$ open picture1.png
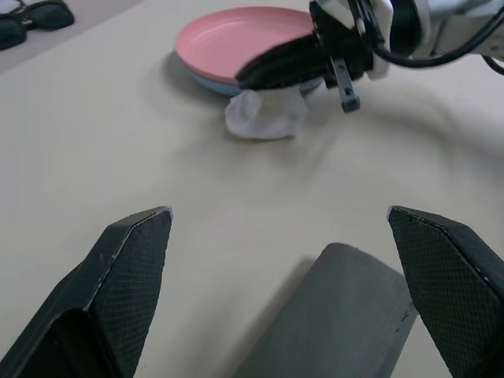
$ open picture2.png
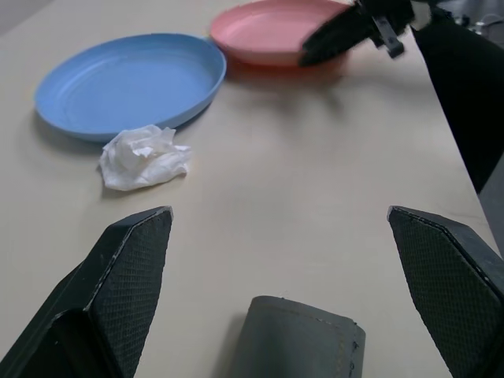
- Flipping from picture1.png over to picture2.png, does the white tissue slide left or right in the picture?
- left
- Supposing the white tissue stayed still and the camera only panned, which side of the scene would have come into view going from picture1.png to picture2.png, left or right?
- right
